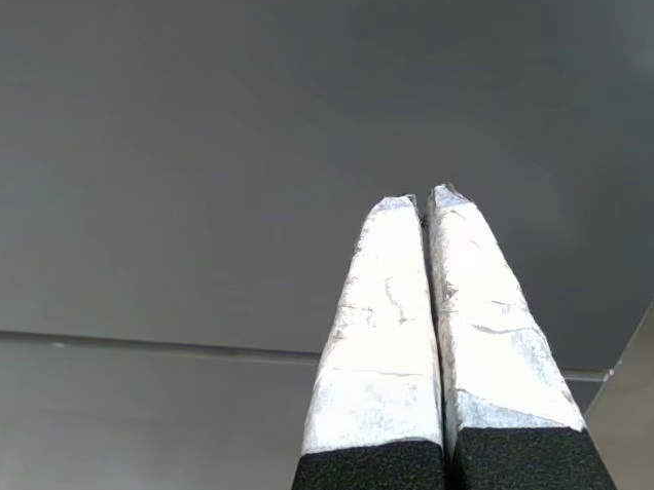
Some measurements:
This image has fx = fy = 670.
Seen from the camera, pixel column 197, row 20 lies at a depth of 0.245 metres.
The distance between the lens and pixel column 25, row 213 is 0.335 metres.
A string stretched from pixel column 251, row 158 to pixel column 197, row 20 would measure 0.067 metres.
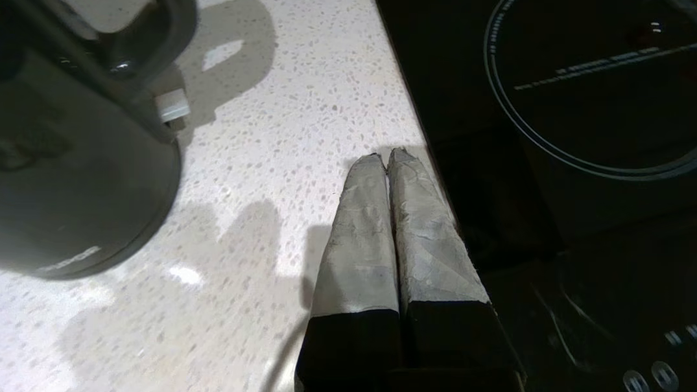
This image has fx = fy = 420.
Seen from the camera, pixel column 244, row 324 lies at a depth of 0.256 metres.
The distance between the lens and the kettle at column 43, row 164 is 0.172 metres.
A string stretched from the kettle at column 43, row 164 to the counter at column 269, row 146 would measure 0.140 metres.
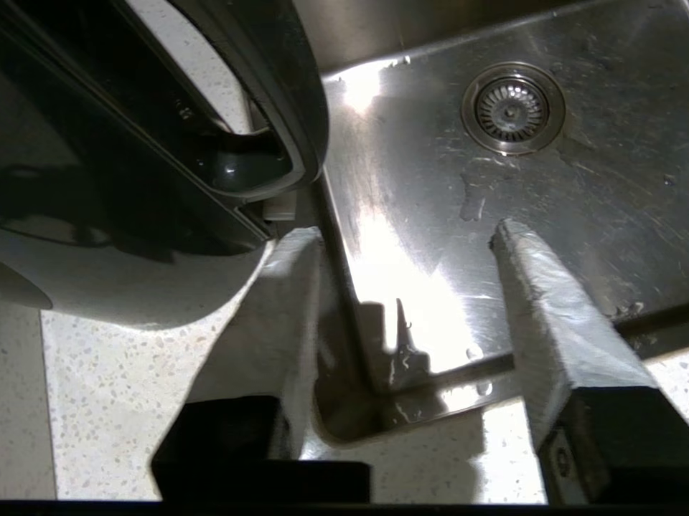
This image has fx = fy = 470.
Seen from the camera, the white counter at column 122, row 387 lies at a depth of 0.283 metres.
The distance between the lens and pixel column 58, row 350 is 0.295 metres.
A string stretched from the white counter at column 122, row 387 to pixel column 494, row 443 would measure 0.219 metres.
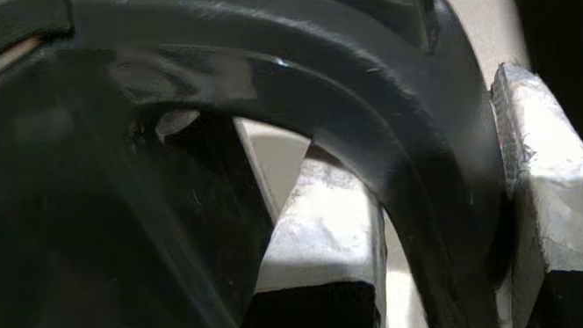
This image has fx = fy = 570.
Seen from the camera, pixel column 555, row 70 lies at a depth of 0.421 metres.
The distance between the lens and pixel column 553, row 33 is 0.439 metres.
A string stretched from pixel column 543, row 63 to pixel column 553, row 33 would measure 0.035 metres.
